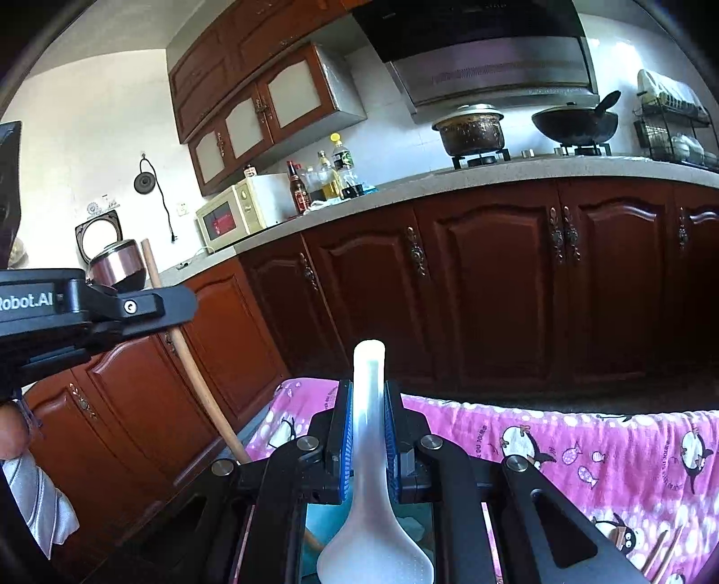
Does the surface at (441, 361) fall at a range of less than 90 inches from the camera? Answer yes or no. Yes
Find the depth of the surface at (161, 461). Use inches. 28.8 inches
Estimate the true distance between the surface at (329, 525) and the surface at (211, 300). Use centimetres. 104.8 centimetres
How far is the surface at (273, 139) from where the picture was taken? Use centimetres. 104.7 centimetres
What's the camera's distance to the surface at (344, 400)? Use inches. 4.0 inches
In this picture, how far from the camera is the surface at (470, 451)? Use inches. 8.5 inches
